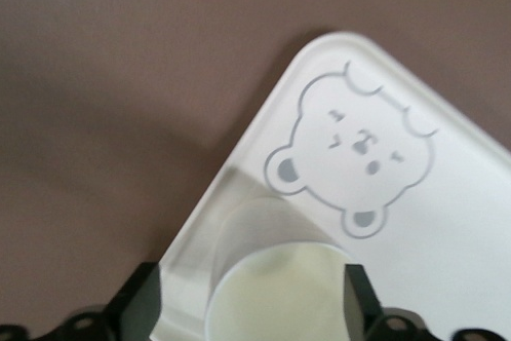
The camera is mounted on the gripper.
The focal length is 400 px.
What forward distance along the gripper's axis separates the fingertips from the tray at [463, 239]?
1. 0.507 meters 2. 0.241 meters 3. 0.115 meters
3
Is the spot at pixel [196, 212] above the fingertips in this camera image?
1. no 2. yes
2
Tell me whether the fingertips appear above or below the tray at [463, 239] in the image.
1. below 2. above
1
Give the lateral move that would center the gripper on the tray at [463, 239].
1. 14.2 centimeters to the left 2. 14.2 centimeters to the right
2
